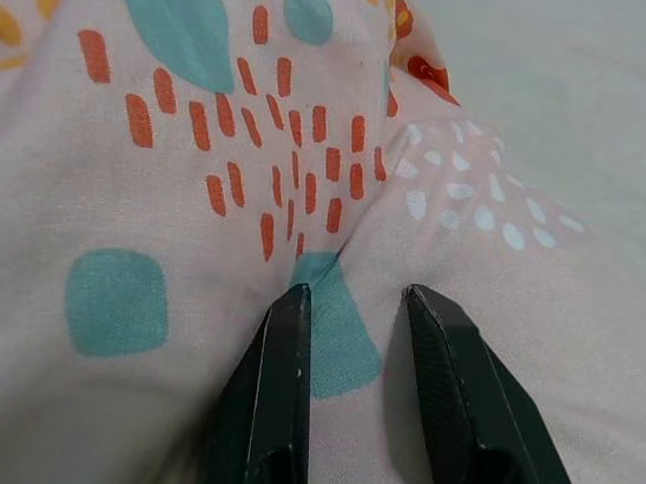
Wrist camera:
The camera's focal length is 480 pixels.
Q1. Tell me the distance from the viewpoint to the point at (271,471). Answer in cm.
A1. 6.7 centimetres

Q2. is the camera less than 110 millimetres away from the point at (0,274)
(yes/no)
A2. yes

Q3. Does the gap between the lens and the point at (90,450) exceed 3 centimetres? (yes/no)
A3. yes

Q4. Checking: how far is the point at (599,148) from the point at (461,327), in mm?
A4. 258 millimetres

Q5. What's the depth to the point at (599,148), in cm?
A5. 29.1 centimetres

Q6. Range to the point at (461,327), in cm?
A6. 8.9 centimetres

